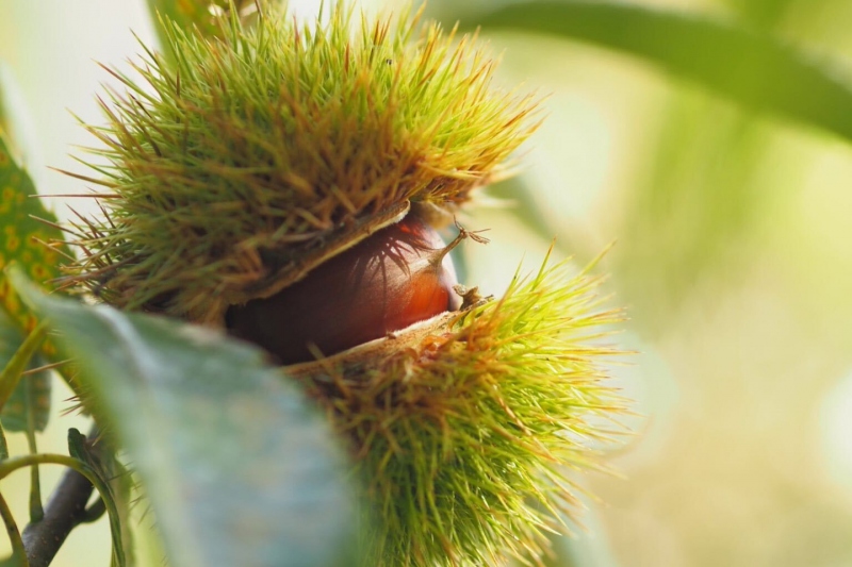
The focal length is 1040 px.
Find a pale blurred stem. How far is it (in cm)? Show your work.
Position in the image: (33, 469)
Edges: (28, 380), (37, 521)
Size in the image = √((37 - 28)² + (521 - 380)²) = 141 px
Actual size ≈ 1.8 cm
Depth = focal length · actual size / size in the image = 1040 · 1.8 / 141 = 13.3 cm
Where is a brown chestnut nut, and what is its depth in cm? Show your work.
Position in the image: (356, 296)
Edges: (243, 338), (462, 236)
Size in the image = √((462 - 243)² + (338 - 236)²) = 242 px
Actual size ≈ 2.7 cm
Depth = focal length · actual size / size in the image = 1040 · 2.7 / 242 = 11.6 cm
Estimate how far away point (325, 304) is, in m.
0.116
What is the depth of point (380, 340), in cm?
11.6
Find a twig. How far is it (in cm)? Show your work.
Position in the image: (59, 517)
Edges: (30, 566), (96, 431)
Size in the image = √((96 - 30)² + (566 - 431)²) = 150 px
Actual size ≈ 1.9 cm
Depth = focal length · actual size / size in the image = 1040 · 1.9 / 150 = 13.2 cm
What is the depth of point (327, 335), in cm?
11.6
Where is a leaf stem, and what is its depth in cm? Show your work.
Position in the image: (64, 507)
Edges: (46, 454), (116, 564)
Size in the image = √((116 - 46)² + (564 - 454)²) = 130 px
Actual size ≈ 1.6 cm
Depth = focal length · actual size / size in the image = 1040 · 1.6 / 130 = 12.8 cm
